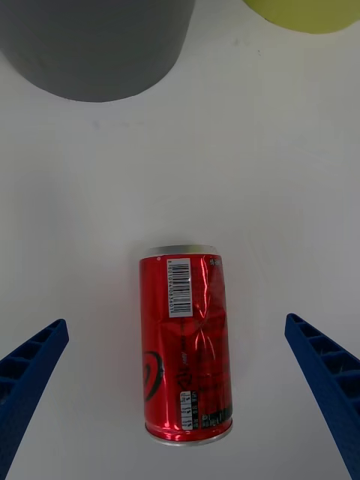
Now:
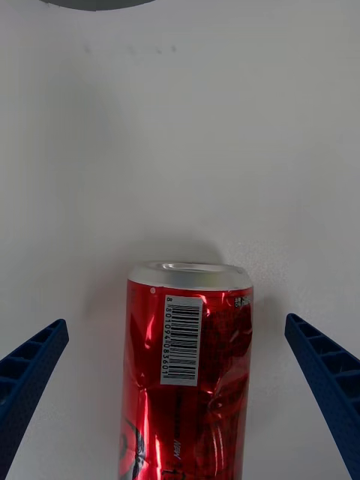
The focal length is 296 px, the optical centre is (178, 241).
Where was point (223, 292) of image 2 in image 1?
[201, 255]
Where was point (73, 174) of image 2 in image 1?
[92, 204]
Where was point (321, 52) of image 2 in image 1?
[246, 118]
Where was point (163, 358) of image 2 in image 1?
[169, 299]
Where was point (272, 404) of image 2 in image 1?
[249, 353]
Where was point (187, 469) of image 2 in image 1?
[192, 371]
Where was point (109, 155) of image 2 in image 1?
[116, 190]
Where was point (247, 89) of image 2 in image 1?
[202, 143]
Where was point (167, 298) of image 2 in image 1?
[168, 261]
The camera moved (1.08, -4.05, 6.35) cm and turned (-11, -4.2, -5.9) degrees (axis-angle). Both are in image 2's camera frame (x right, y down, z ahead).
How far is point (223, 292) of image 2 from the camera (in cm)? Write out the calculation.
In image 1: (201, 255)
Lens distortion: small
Without the rotation = (201, 255) rotated by (11, 4.2, 5.9) degrees = (225, 201)
Parallax in y = 201 - 292 = -91 px
Pixels from centre = 201 - 241 = -40 px
Depth = (focal length * move down - pixels from centre * move ahead) / parallax = (296 * (-4.05) - (-40) * 6.35) / (-91) = (-1198.8 - (-254)) / (-91) = -944.8 / (-91) = 10.4 cm
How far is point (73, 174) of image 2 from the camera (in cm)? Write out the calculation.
In image 1: (92, 204)
Lens distortion: small
Without the rotation = (92, 204) rotated by (11, 4.2, 5.9) degrees = (119, 137)
Parallax in x = 119 - 73 = 46 px
Pixels from centre = 119 - 178 = -59 px
Depth = (focal length * move right - pixels from centre * move ahead) / parallax = (296 * 1.08 - (-59) * 6.35) / 46 = (319.68 - (-374.65)) / 46 = 694.33 / 46 = 15.1 cm
